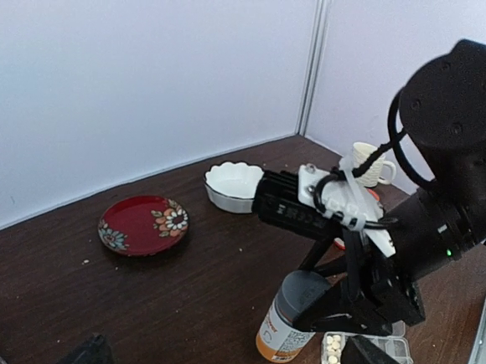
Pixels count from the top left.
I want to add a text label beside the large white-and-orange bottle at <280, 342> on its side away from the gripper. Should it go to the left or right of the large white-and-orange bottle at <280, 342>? right
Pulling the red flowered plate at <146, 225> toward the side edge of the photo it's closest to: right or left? left
